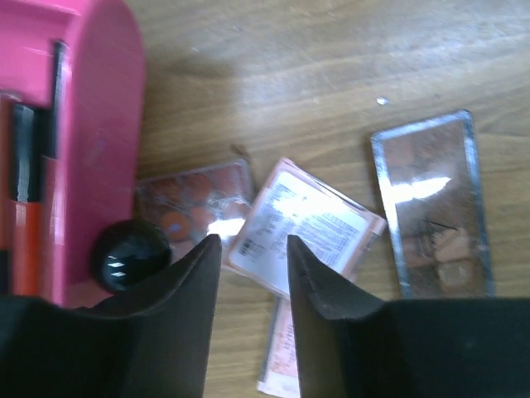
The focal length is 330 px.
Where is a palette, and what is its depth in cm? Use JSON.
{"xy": [427, 157], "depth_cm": 17.5}
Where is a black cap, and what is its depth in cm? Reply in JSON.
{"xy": [30, 119], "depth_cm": 11.8}
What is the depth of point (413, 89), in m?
0.175
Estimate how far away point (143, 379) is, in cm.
6.3
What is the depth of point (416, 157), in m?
0.175
